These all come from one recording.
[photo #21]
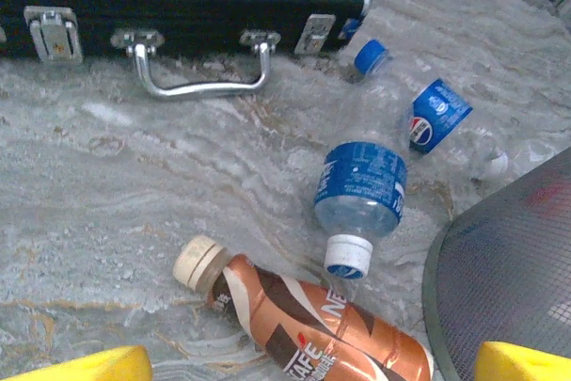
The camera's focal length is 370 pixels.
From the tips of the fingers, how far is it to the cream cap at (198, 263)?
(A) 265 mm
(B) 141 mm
(B)
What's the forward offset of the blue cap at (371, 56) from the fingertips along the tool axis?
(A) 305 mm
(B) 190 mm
(A)
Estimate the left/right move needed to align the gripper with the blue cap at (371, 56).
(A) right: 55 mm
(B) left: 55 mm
(A)
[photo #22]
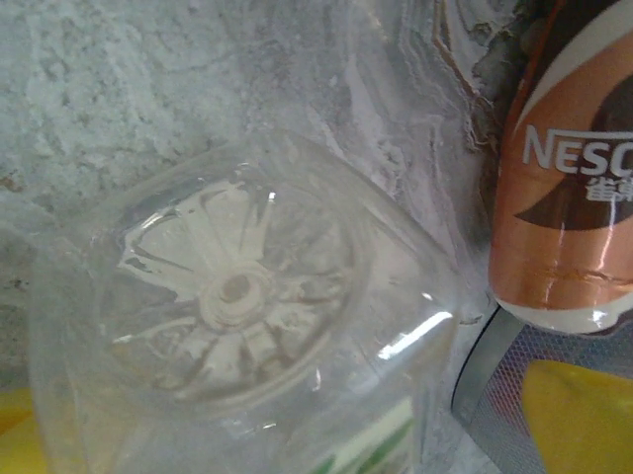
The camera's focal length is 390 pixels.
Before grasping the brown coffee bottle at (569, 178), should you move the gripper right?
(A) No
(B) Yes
(B)
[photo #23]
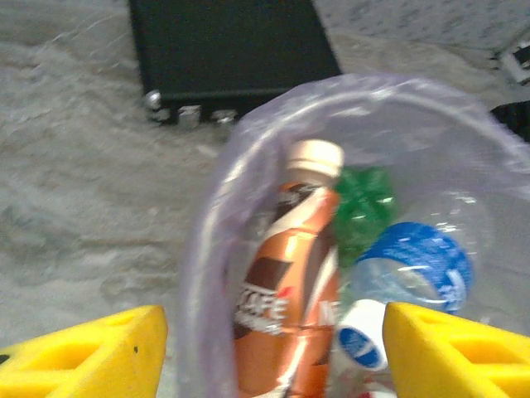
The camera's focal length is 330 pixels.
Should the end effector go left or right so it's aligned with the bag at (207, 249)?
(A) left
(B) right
(A)
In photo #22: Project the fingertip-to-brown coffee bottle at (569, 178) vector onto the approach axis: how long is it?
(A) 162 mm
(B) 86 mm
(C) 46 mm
(C)
